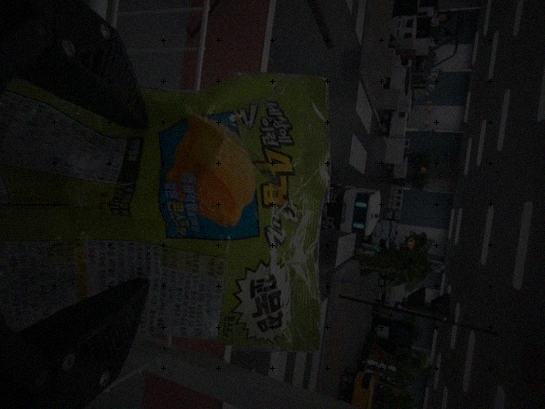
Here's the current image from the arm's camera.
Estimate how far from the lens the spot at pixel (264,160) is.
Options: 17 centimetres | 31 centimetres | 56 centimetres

17 centimetres

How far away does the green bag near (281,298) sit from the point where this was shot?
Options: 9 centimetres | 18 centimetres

18 centimetres

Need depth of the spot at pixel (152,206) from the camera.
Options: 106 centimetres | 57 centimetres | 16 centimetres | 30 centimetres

16 centimetres

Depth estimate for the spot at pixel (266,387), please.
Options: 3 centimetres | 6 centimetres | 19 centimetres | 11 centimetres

19 centimetres

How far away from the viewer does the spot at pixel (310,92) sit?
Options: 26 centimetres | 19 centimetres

19 centimetres

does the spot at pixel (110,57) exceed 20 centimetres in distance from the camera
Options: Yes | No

No

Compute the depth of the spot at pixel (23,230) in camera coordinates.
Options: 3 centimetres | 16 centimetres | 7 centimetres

16 centimetres

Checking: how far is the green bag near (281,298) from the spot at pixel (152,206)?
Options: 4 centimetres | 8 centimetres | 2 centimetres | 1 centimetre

8 centimetres

